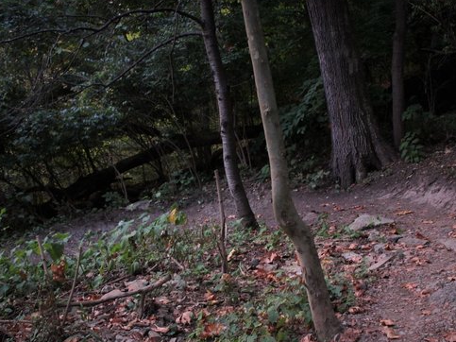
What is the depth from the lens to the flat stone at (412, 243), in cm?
587.5
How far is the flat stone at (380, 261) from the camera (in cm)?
543.8
